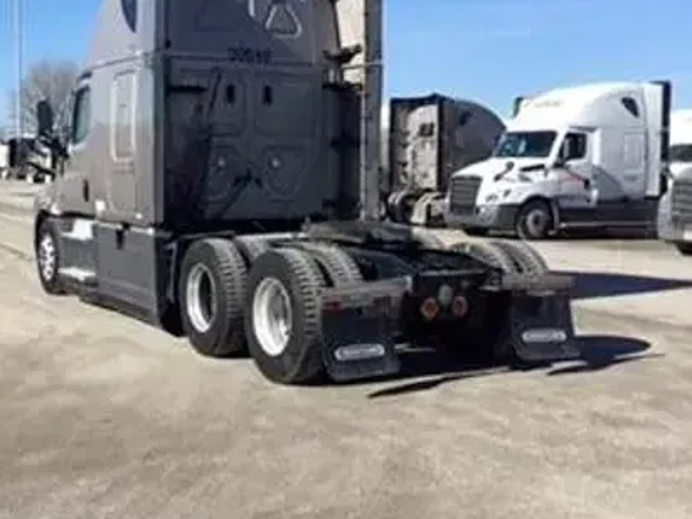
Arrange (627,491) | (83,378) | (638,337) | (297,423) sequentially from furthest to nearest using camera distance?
1. (638,337)
2. (83,378)
3. (297,423)
4. (627,491)

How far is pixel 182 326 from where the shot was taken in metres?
11.3

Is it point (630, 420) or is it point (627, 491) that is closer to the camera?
point (627, 491)

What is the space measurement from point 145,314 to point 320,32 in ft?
10.8

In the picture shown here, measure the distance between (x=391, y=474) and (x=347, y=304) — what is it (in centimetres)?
231

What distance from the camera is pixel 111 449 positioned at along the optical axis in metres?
7.20

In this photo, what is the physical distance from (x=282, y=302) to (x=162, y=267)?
218cm

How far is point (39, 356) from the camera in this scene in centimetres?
1043

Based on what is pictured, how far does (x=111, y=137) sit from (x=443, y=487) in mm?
7019

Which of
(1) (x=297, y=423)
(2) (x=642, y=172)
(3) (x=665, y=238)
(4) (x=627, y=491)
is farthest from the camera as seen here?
(2) (x=642, y=172)

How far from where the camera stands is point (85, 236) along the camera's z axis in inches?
525

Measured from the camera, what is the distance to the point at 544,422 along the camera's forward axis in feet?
26.2

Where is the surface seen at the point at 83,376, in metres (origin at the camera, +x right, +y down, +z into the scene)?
(-2.06, 0.92, 9.51)

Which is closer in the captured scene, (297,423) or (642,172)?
(297,423)

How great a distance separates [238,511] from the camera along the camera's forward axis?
598 cm

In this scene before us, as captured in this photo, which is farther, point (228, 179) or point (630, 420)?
point (228, 179)

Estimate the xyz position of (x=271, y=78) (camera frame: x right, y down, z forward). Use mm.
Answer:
(-722, -1766, 11808)

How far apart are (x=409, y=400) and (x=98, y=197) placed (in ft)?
17.8

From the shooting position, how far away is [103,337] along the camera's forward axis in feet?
37.5

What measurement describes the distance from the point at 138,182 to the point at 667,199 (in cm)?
1373

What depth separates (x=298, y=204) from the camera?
12144 mm

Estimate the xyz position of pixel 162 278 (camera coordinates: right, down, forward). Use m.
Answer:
(-1.71, 0.18, 11.27)

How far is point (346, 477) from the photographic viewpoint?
21.7ft
